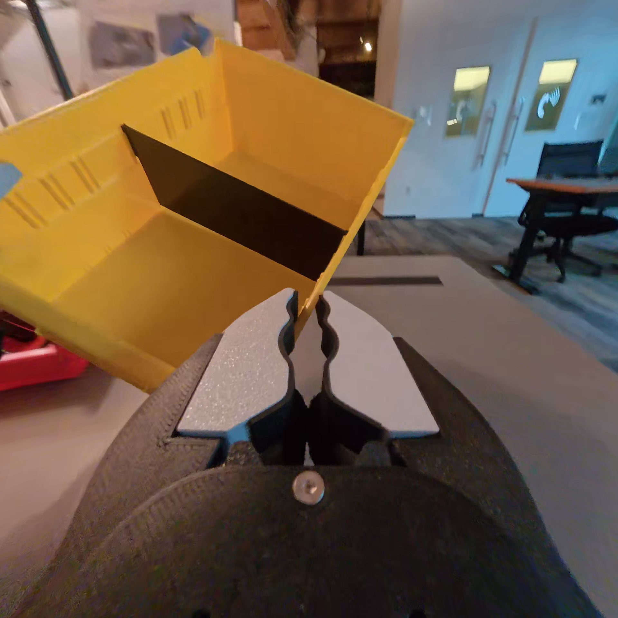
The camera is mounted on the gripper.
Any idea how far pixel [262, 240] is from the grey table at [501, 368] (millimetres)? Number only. 314
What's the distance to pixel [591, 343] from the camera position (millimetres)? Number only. 1439
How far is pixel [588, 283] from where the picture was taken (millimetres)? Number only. 2064
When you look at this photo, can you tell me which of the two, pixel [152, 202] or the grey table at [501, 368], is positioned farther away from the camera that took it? grey table at [501, 368]
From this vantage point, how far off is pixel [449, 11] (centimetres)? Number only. 325.6
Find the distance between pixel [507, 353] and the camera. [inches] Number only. 13.1
